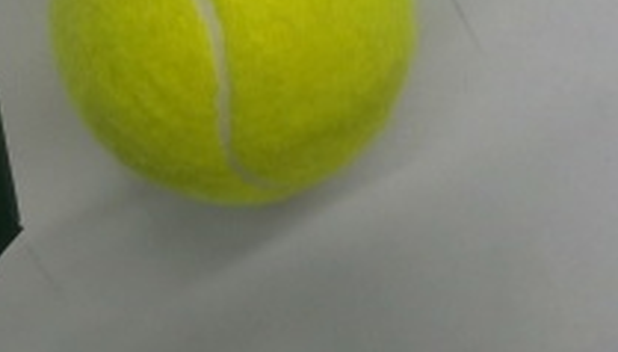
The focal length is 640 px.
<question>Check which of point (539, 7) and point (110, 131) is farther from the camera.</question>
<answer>point (539, 7)</answer>
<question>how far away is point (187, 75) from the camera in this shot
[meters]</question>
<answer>0.09</answer>
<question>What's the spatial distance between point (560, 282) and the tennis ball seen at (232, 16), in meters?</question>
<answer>0.13</answer>
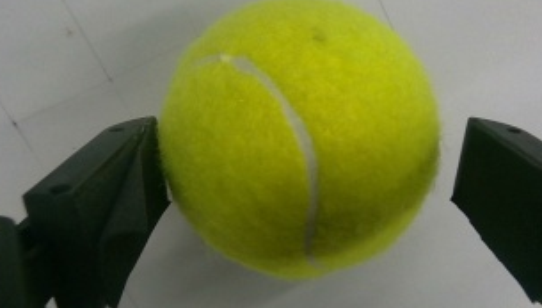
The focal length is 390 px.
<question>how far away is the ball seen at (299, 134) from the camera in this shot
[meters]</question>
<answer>0.06</answer>
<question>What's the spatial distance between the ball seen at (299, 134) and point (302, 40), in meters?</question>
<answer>0.02</answer>
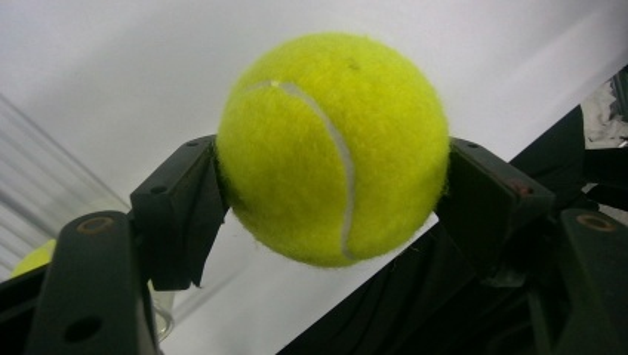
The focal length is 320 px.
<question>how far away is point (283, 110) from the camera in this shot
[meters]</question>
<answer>0.08</answer>
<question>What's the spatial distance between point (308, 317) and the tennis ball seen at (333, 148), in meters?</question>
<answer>0.24</answer>
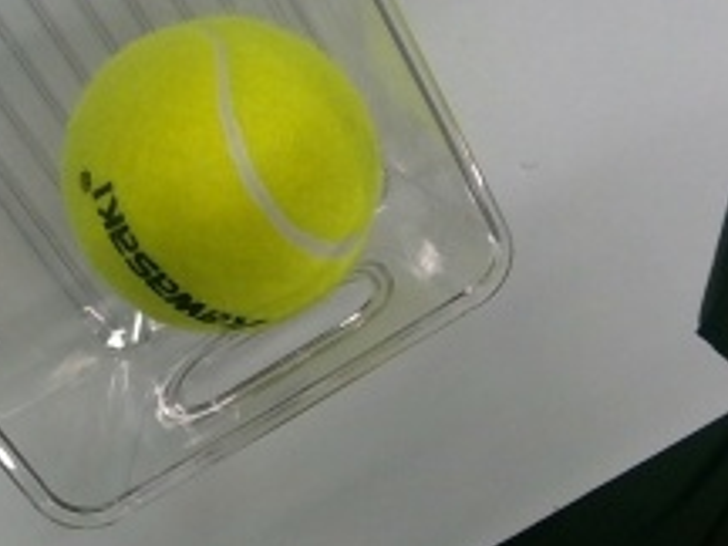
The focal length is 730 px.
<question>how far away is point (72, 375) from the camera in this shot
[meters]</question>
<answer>0.20</answer>
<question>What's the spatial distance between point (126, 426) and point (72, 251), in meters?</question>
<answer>0.05</answer>
